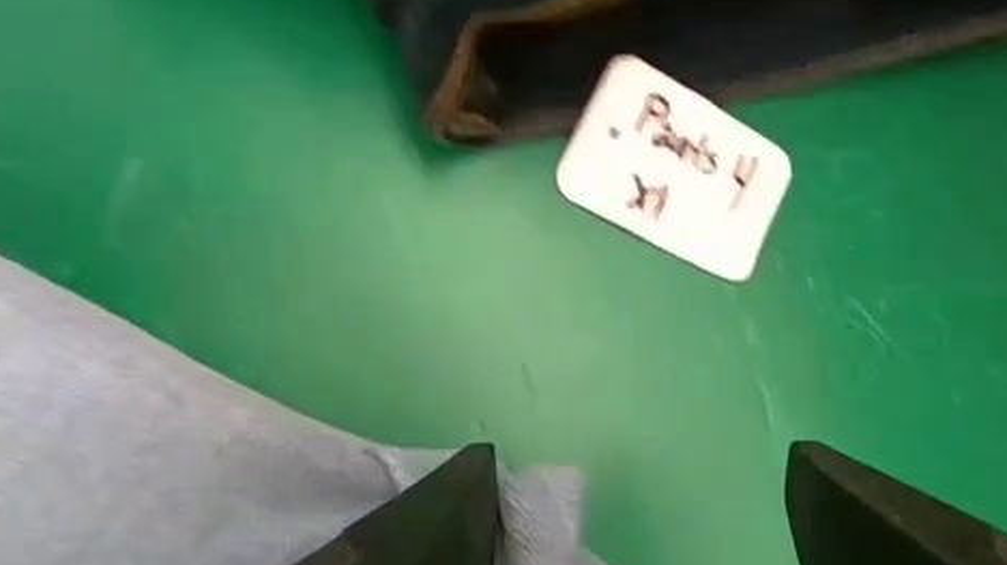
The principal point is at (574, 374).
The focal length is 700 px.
(1) Measured from the camera, what are the coordinates of the white paper tag along x right, y down, z forward? Please use cm.
Solution: 2.1, -4.7, 15.7
